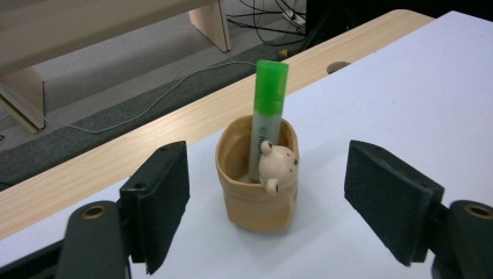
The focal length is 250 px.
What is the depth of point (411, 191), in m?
0.07
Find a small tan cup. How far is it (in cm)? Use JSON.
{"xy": [261, 212], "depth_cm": 20.2}
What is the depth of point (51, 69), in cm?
183.4
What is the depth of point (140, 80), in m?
1.63
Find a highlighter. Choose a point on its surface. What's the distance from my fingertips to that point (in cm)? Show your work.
Where the fingertips would meet: pixel (268, 156), depth ≈ 11.4 cm
Highlighter: pixel (271, 79), depth ≈ 18.8 cm
Ahead = object depth - fingertip depth = 18.8 - 11.4 = 7.4 cm
Right of the fingertips ≈ 0.9 cm
Down from the fingertips ≈ -5.2 cm
Distance = √(ahead² + right² + down²) = √(7.4² + 0.9² + (-5.2)²) = 9.1 cm
